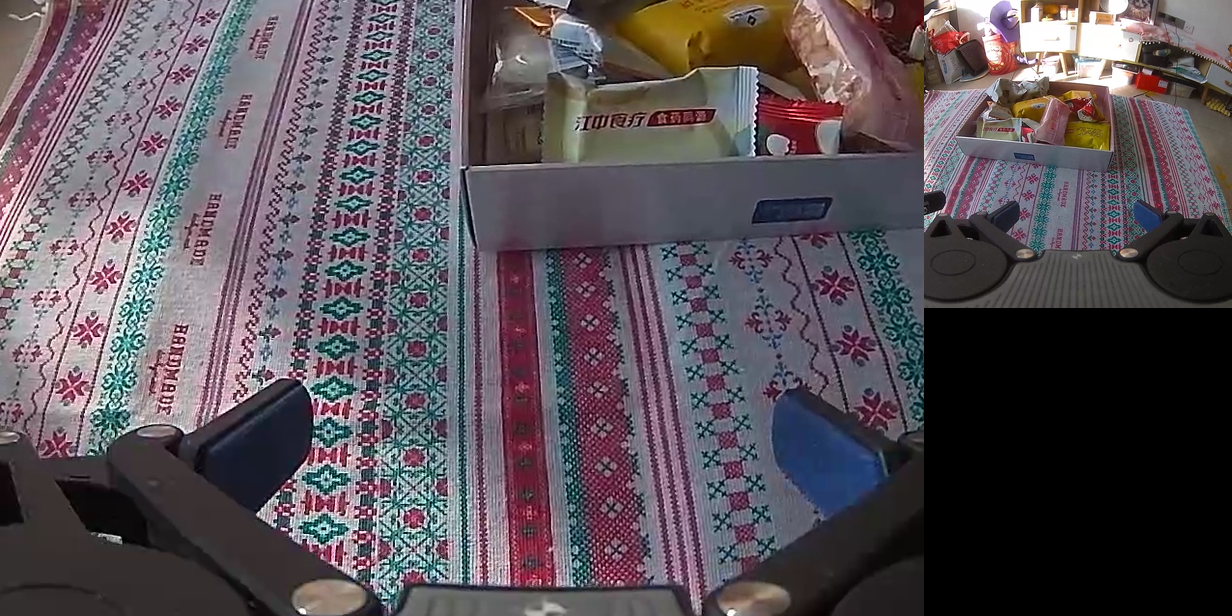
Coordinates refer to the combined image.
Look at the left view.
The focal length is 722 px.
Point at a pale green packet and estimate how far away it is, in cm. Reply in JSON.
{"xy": [648, 129], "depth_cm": 27.6}
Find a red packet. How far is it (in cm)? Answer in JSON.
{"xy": [923, 24], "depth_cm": 27.8}
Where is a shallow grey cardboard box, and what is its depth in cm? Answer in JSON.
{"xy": [750, 207], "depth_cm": 26.7}
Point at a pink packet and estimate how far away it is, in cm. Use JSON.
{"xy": [855, 72], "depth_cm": 25.5}
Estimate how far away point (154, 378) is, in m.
0.248
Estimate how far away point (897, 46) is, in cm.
29.1
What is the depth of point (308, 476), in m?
0.227
